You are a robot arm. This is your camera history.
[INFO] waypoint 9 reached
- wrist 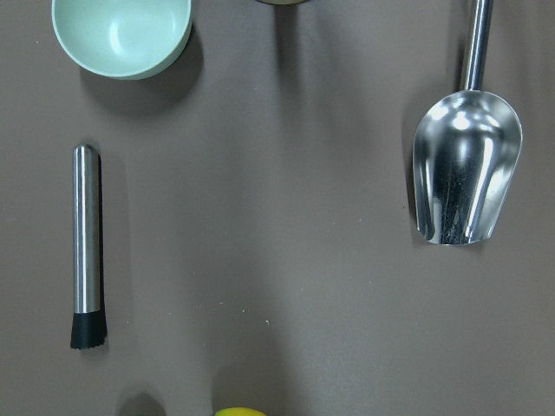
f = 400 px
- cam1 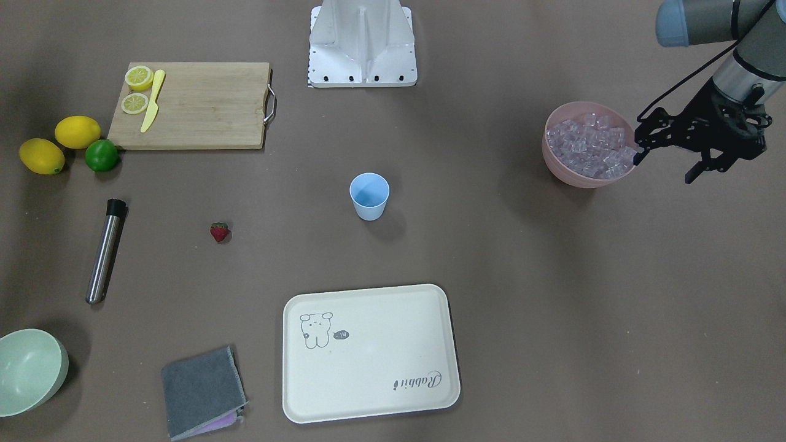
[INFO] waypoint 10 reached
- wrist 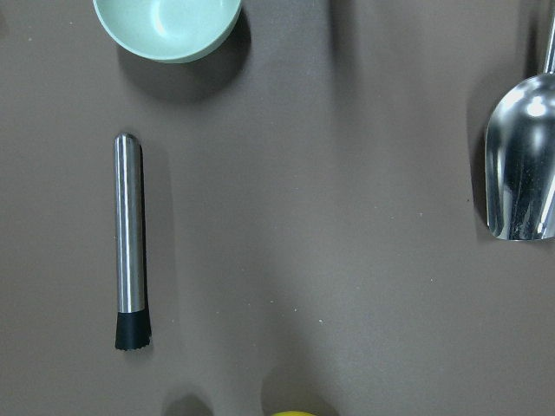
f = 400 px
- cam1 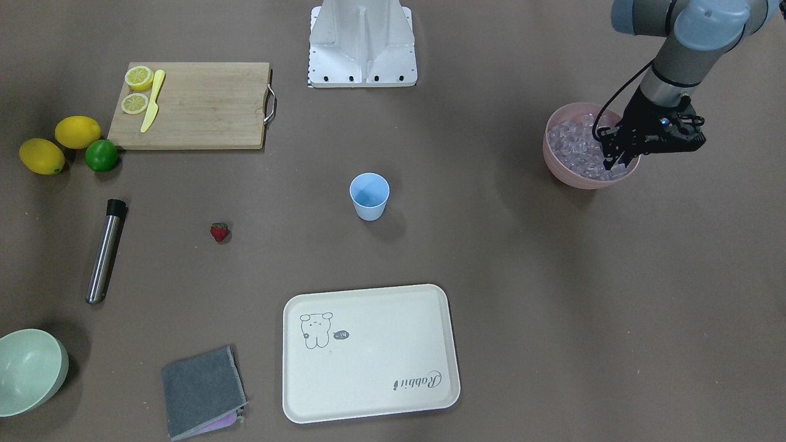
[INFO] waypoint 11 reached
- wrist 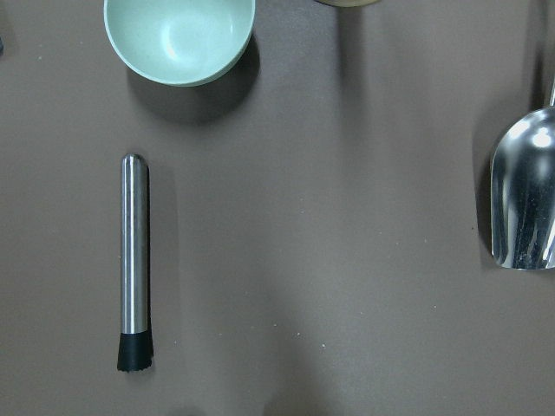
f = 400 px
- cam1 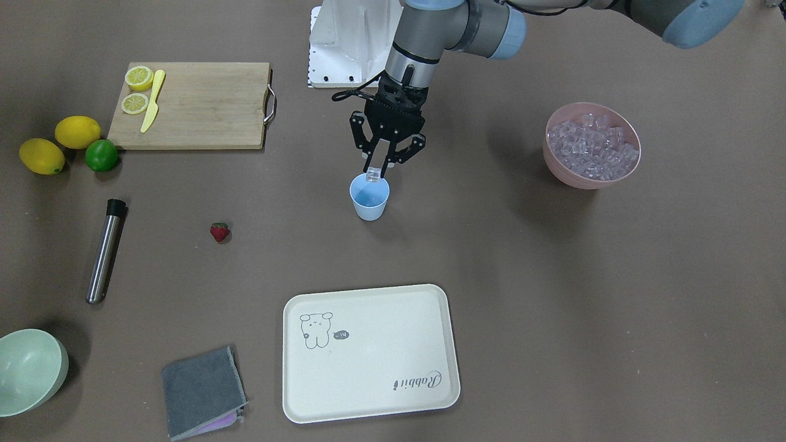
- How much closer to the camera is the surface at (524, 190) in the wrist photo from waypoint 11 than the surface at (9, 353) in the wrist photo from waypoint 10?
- 6.1 centimetres
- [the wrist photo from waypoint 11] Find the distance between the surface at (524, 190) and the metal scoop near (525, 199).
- 0.9 centimetres
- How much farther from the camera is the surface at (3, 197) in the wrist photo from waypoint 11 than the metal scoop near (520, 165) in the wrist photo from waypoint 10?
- 6.4 centimetres
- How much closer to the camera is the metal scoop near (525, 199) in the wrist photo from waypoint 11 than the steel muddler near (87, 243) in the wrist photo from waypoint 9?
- 5.4 centimetres
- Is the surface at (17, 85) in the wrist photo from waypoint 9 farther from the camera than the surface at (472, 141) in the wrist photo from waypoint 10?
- yes
